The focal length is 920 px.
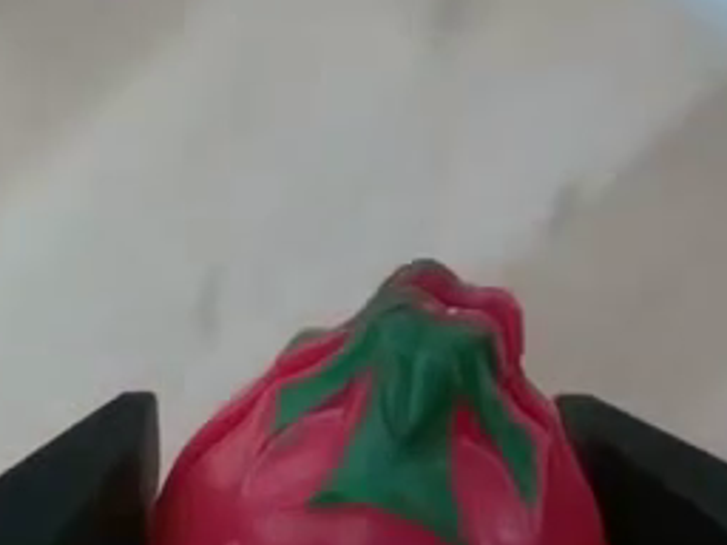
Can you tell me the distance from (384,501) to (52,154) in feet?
0.570

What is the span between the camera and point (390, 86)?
0.710ft

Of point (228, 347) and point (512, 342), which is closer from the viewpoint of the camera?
point (512, 342)

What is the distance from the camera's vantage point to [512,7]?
215mm

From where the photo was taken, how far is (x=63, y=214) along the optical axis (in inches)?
8.71

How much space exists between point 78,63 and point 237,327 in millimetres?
77

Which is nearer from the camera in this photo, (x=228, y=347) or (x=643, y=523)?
(x=643, y=523)

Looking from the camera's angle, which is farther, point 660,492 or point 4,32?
point 4,32

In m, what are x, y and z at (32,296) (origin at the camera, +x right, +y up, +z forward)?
(-0.082, -0.006, 0.221)

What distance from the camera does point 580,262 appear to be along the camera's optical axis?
211mm

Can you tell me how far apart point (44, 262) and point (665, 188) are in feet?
0.481

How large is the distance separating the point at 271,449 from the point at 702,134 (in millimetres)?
161

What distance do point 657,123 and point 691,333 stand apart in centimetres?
4.7

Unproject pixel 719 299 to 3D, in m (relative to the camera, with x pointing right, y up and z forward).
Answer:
(0.077, -0.006, 0.209)

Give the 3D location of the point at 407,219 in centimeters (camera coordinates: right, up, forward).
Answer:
(1.0, 1.2, 21.5)

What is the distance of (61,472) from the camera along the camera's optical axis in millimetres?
81

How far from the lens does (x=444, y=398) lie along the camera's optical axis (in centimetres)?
7.9

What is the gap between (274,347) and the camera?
0.215 meters

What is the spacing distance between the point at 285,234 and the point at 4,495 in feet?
0.474

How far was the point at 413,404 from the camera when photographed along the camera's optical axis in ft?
0.255

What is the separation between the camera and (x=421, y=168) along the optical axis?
21.5 centimetres
